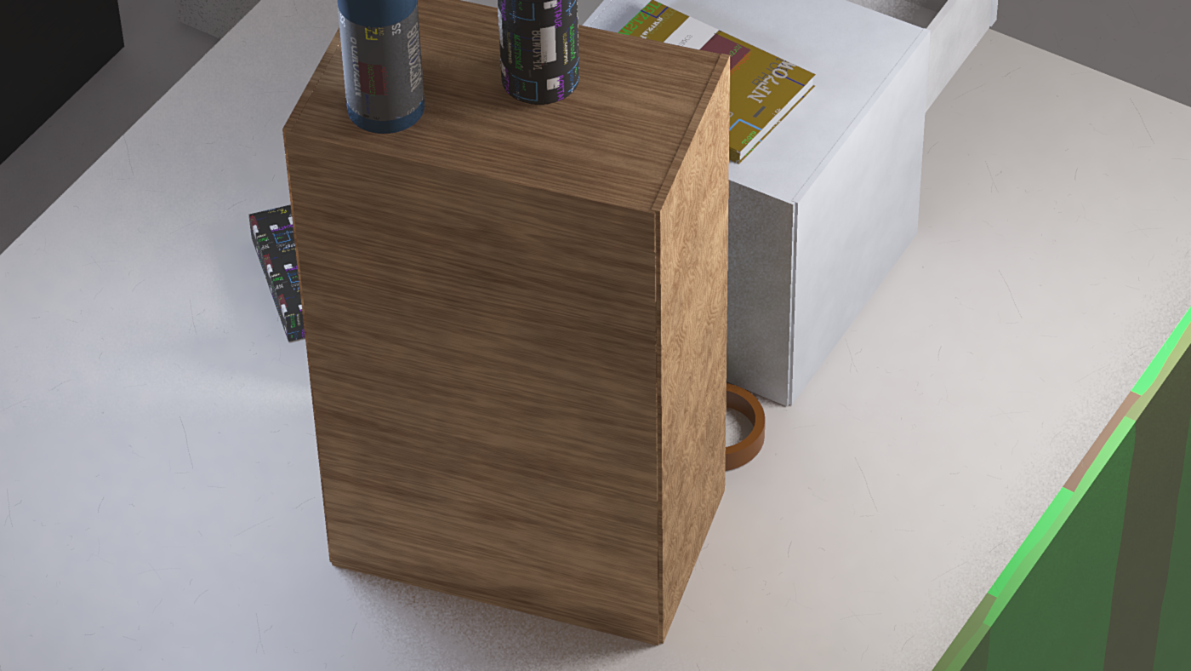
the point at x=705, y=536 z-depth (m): 3.5
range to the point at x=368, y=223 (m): 3.1
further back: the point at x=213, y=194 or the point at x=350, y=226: point at x=213, y=194
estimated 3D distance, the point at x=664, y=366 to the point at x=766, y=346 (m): 0.4
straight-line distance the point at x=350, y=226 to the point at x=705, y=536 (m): 0.6
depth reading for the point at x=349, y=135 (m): 3.1
